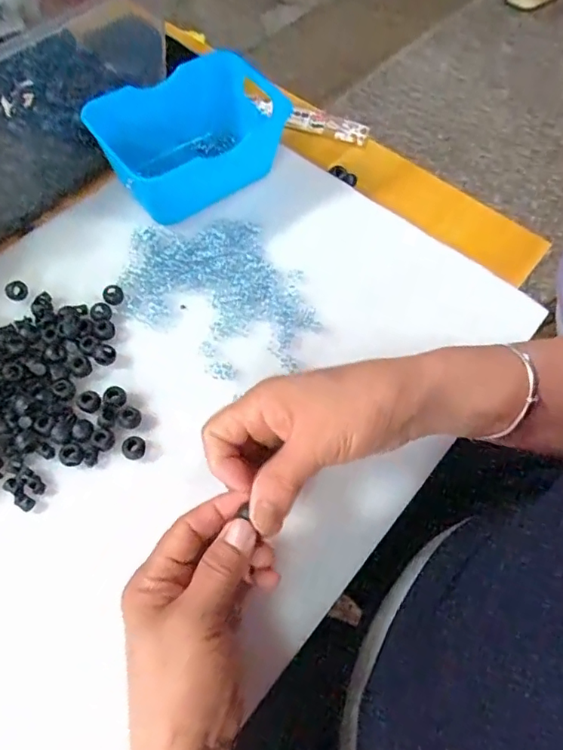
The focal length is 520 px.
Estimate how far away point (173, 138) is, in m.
0.419
